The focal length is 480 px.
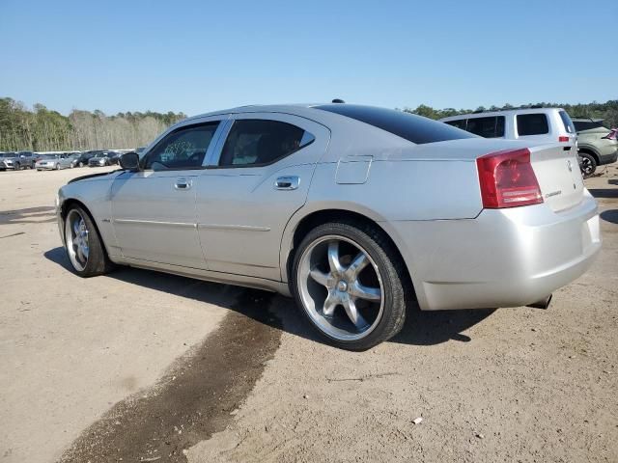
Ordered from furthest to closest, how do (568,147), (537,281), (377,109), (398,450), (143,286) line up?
(143,286), (377,109), (568,147), (537,281), (398,450)

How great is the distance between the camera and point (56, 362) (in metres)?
3.04

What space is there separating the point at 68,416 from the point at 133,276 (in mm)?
2691

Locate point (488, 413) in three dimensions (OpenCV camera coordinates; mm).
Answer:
(843, 857, 2248)

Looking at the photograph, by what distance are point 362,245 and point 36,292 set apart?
340 centimetres

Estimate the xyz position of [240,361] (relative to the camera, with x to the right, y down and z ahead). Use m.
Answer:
(-0.42, 0.81, 2.96)

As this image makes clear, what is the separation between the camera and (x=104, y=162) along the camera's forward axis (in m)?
48.3

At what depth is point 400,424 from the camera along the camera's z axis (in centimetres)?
220

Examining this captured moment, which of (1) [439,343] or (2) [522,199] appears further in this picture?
(1) [439,343]

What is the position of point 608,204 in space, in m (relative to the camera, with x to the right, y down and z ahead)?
(5.30, -0.49, 8.44)

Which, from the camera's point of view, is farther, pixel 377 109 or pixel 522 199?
pixel 377 109

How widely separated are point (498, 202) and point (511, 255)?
0.28 meters

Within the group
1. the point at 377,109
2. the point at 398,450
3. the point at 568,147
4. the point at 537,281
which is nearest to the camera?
the point at 398,450

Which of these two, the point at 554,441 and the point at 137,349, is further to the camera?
the point at 137,349

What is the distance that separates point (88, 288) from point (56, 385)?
200 centimetres

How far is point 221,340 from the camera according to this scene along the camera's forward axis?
10.8ft

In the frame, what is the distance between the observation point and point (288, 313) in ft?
12.3

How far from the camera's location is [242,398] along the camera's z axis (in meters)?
2.52

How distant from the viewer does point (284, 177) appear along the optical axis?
10.4 feet

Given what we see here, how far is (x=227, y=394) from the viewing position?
257cm

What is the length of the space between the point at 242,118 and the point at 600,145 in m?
11.8

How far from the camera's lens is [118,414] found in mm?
2426

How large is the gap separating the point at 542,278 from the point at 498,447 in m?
0.91
